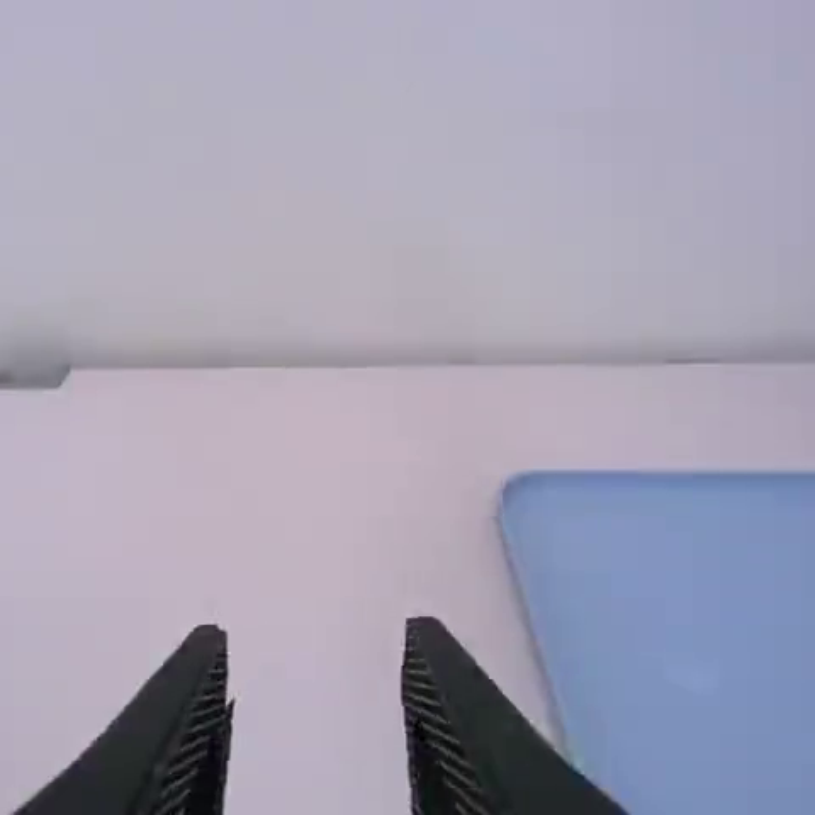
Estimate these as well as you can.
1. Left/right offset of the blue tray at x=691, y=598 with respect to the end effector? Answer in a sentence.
Measured left/right from the fingertips, the blue tray at x=691, y=598 sits 0.208 meters right.
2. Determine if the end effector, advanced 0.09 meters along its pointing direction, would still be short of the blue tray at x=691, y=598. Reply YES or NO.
YES
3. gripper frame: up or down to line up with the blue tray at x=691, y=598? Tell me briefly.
It's down.
